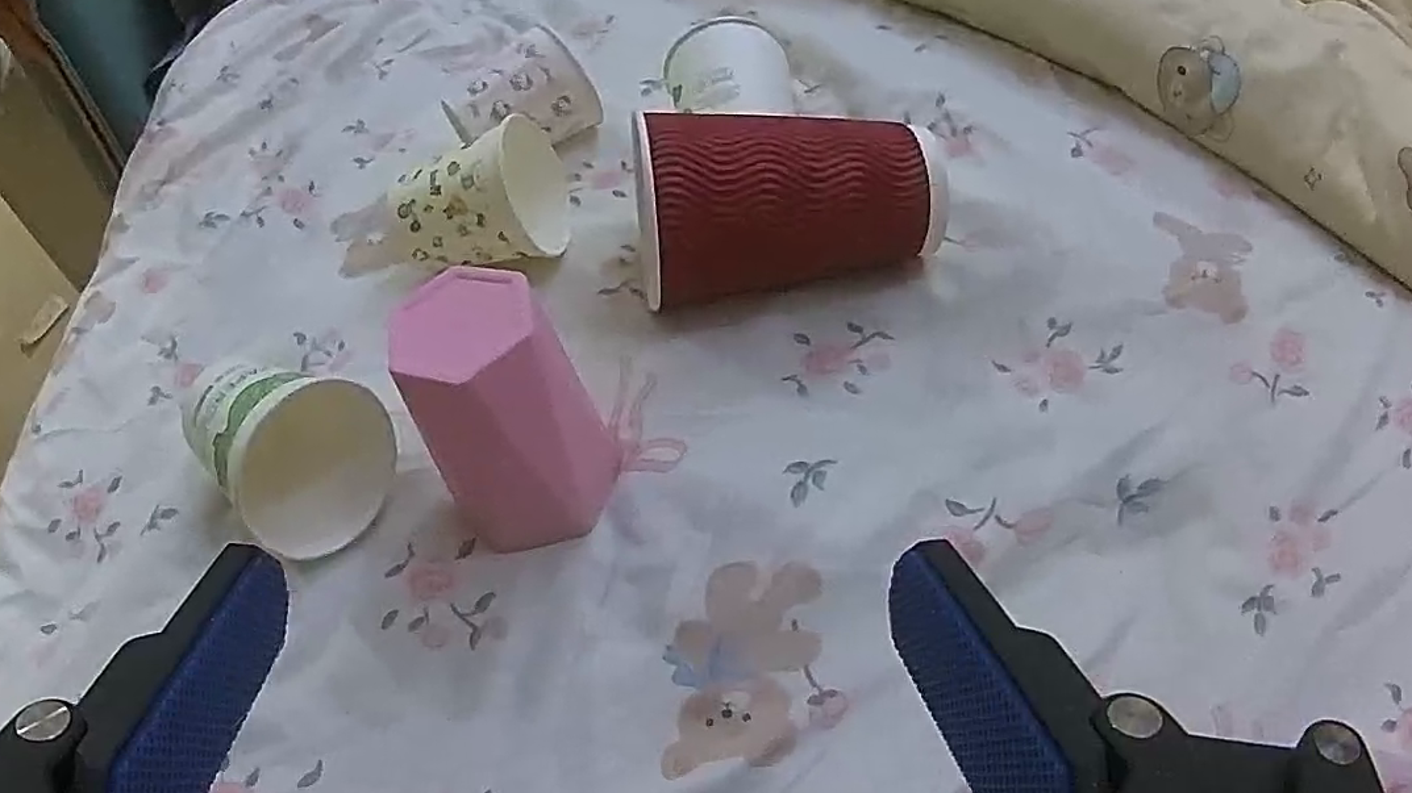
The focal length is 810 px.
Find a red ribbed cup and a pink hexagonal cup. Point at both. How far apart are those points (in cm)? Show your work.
Red ribbed cup: at (740, 199), depth ≈ 30.3 cm
Pink hexagonal cup: at (513, 430), depth ≈ 25.3 cm
Gap in the image plane ≈ 11.5 cm
Depth gap = 30.3 - 25.3 = 5.0 cm
Straight-line distance = √(gap in the image plane² + depth gap²) = √(11.5² + 5.0²) = 12.5 cm
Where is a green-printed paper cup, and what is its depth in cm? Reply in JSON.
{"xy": [302, 454], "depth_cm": 29.1}
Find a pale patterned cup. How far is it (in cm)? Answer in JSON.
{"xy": [542, 80], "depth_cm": 42.1}
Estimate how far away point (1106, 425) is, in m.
0.257
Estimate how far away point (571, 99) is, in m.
0.427
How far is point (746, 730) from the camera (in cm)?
22.4
